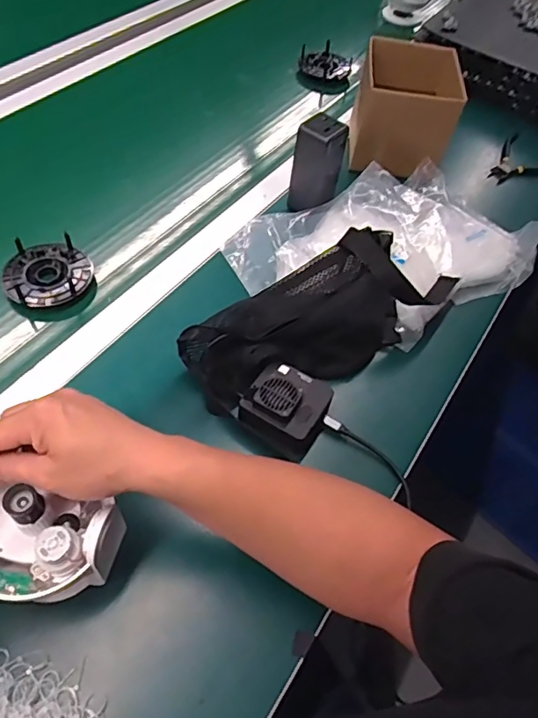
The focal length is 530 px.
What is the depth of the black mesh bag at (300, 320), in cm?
59.4
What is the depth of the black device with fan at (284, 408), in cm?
55.4
